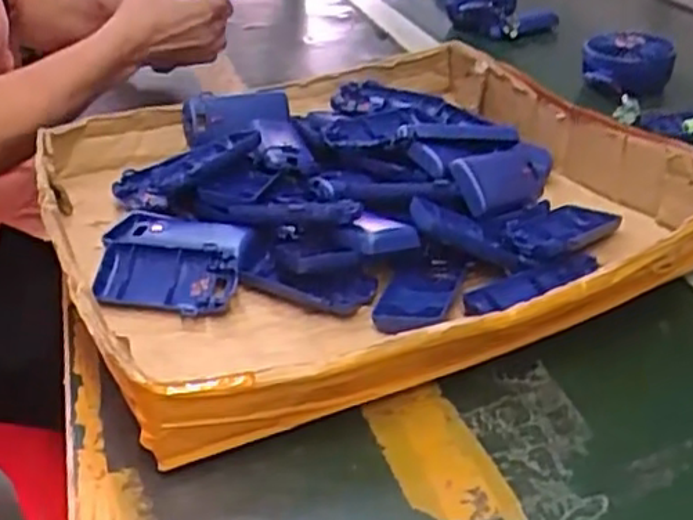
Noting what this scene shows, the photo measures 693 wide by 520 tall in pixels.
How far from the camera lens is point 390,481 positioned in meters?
0.417

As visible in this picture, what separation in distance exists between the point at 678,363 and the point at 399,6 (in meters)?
0.846

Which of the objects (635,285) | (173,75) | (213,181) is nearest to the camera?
(635,285)

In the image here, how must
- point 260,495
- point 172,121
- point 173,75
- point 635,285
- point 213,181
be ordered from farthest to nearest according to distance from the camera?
point 173,75 > point 172,121 > point 213,181 > point 635,285 > point 260,495

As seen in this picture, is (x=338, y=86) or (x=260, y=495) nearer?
(x=260, y=495)

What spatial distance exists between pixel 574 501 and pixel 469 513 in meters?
0.051

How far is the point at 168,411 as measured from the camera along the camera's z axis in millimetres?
400

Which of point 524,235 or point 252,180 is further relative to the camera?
point 252,180

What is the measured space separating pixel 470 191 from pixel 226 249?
16.5 centimetres

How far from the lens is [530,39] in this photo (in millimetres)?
942

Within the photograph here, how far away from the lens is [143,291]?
0.529 metres

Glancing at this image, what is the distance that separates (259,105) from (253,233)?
18.2 cm

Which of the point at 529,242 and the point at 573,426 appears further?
the point at 529,242

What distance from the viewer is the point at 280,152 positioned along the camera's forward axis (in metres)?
0.632

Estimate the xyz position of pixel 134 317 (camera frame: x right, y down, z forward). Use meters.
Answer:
(-0.134, 0.036, 0.525)

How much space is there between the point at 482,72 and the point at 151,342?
0.381 meters

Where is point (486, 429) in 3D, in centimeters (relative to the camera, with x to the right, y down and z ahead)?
(7.3, 8.9, 44.5)

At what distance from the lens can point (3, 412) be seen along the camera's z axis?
0.807 meters

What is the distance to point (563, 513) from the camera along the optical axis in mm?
400

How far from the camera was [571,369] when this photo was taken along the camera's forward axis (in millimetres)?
486

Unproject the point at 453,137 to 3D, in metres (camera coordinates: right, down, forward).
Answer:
(0.074, -0.085, 0.586)

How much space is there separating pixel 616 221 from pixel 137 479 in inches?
13.87

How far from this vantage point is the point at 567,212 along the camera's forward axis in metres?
0.593
